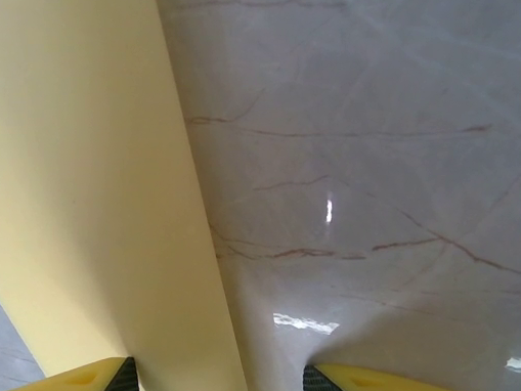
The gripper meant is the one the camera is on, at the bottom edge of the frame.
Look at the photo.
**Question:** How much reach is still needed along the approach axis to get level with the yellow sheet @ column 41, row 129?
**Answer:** Roughly 1.3 cm.

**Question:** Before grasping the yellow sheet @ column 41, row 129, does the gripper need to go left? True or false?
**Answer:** True.

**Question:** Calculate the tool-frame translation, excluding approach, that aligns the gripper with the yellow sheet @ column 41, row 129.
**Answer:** 3.7 cm left, 5.4 cm up.

